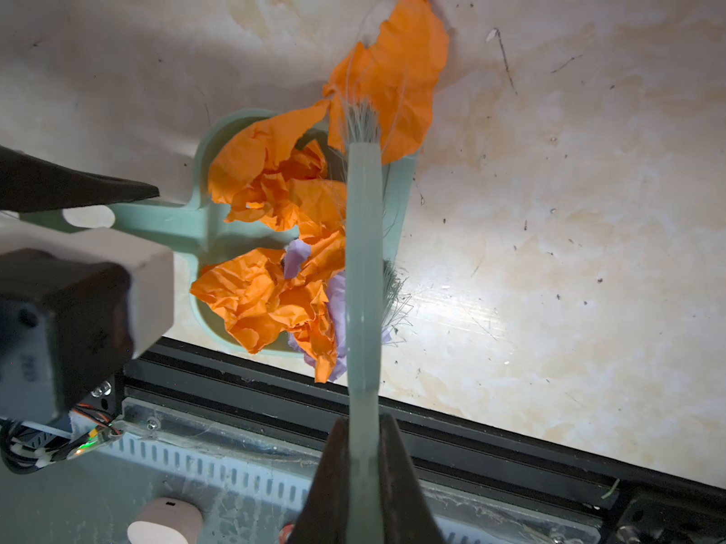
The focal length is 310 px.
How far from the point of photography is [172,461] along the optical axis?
28.8 cm

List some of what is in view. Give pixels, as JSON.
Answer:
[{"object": "brush", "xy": [363, 225]}]

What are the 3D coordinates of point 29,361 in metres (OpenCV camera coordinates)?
(-0.075, 0.019, 0.070)

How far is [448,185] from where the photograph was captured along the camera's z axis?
19.0 cm

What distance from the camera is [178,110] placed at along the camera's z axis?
7.71 inches

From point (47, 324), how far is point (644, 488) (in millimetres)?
356

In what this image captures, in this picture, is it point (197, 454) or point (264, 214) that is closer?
point (264, 214)

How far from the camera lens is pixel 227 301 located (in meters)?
0.19

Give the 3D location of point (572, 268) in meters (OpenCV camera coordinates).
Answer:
(0.135, -0.003, 0.196)

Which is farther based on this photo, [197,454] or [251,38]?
[197,454]

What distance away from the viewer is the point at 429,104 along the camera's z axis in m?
0.16

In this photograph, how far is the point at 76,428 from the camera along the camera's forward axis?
0.955 feet

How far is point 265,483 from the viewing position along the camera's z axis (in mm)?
282

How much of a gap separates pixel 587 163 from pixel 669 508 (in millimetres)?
253

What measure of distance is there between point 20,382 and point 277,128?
127 millimetres

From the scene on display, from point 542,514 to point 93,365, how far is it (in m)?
0.32

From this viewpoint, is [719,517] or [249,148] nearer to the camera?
[249,148]

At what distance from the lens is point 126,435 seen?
0.28m
